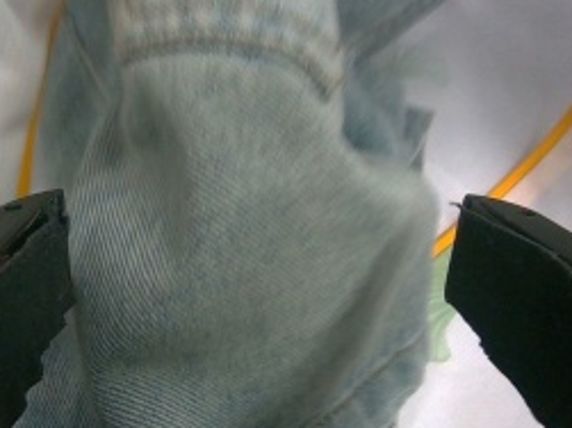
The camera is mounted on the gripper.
Find the depth of the spot at (304, 367). Report lengths in cm. Digits only.
Answer: 10.3
Find the depth of the spot at (459, 83). Report lengths in cm. Digits only.
Answer: 24.7
Find the depth of the spot at (393, 112). Report lengths in cm. Digits only.
Answer: 23.3
Find the depth of the spot at (545, 349). Report lengths in cm. Digits only.
Answer: 8.1
Find the depth of the spot at (493, 155). Report lengths in cm. Digits only.
Answer: 23.3
